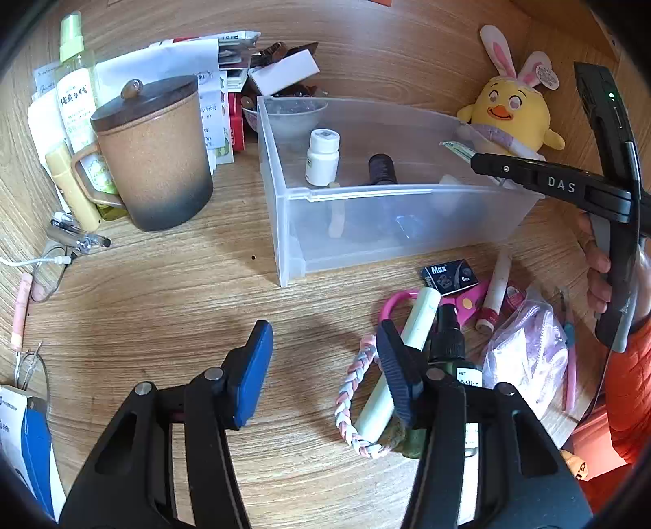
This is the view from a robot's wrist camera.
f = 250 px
<question>what is distance of point (313, 311) to the camera
Measure in inches. Roughly is fine.</question>
<answer>6 inches</answer>
<question>I need to know: is point (131, 284) nearer the camera than point (144, 139) is? (yes/no)</question>
<answer>no</answer>
<question>Quick one: depth of point (287, 218) in inches? Roughly is fine.</question>
<answer>5 inches</answer>
<question>Does the camera see point (204, 327) at a greater distance than point (298, 286)? (yes/no)</question>
<answer>no</answer>
<question>Estimate the camera's range to point (383, 205). Measure in inches. Roughly is fine.</question>
<answer>5 inches</answer>
<question>Tell me how far it is between point (204, 327) and point (298, 286). Measure in inches. Roughly is fine.</question>
<answer>3 inches</answer>
<question>Point (313, 311) is how far from point (131, 284) in inches? Roughly is fine.</question>
<answer>6 inches</answer>
